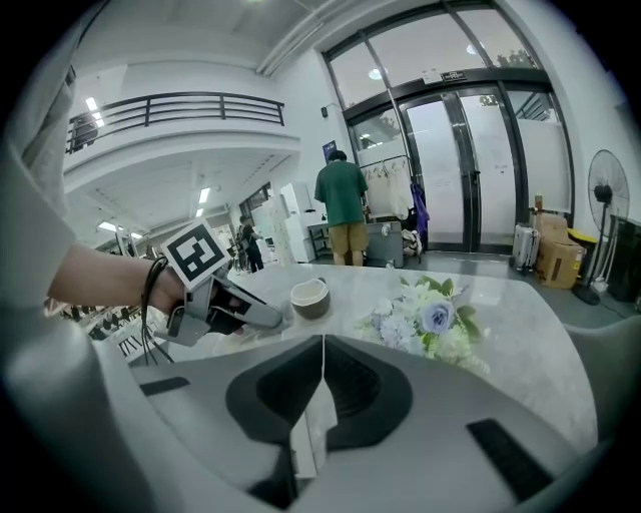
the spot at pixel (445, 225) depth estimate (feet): 6
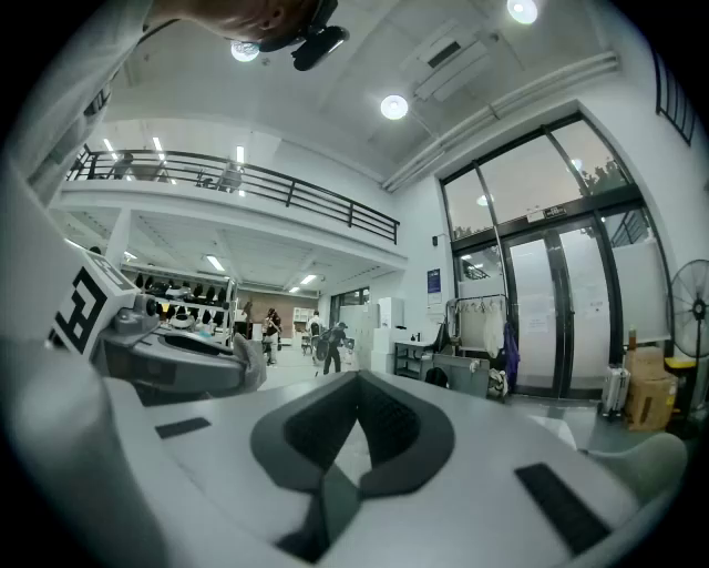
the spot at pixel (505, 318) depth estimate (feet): 6
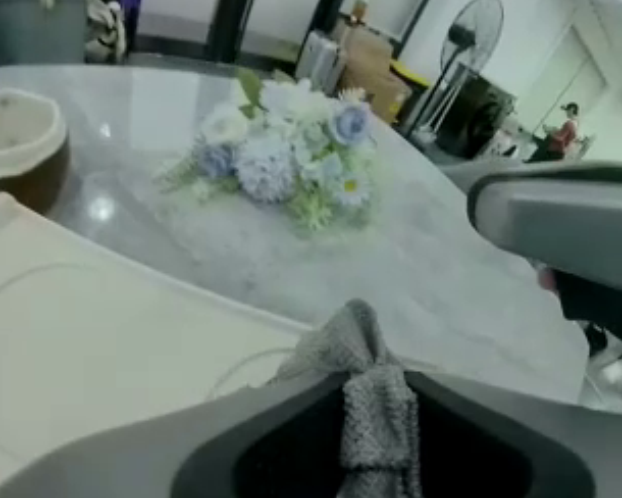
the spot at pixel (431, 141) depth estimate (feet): 9
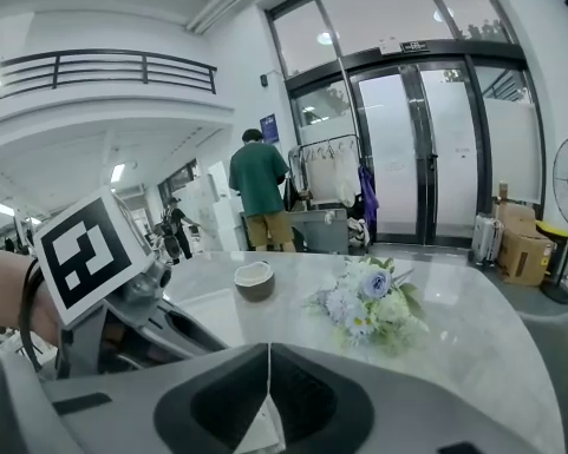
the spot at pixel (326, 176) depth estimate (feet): 8
